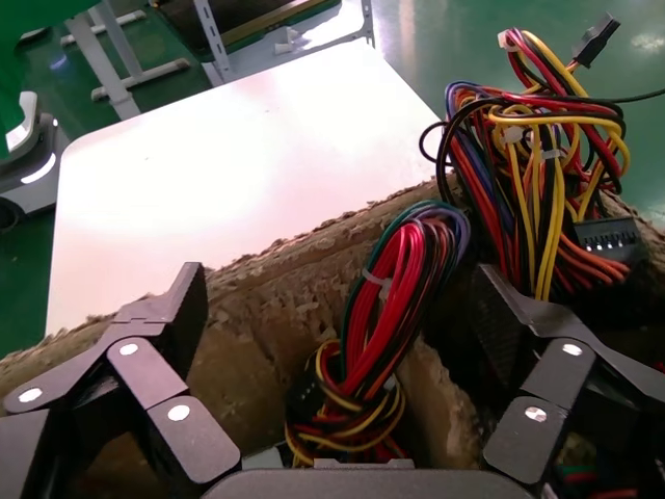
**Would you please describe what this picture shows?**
A black two-fingered gripper reaches toward bundles of multicoloured wires in a worn cardboard box, with a white tabletop and a green floor beyond.

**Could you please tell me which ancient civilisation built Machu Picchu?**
The Inca

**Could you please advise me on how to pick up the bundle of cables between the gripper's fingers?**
Grip the bundle around its tied middle and lift it slowly so that no loose wires snag.

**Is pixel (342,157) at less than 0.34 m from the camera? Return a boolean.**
False

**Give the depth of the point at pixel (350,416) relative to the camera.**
About 0.191 m

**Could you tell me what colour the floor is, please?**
Green

